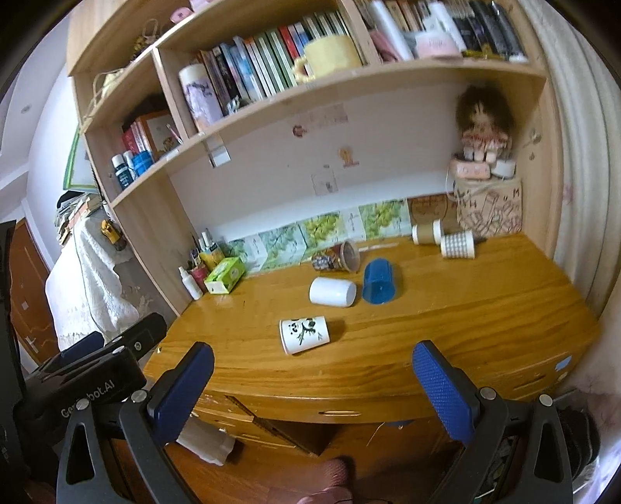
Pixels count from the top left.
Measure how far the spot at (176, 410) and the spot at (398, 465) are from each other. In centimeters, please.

100.4 cm

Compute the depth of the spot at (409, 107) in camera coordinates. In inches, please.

19.5 in

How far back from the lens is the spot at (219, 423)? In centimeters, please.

64.8 cm

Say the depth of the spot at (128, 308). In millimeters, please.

571 mm

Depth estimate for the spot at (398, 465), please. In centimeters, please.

67.1 cm

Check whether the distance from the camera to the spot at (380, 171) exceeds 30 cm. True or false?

True

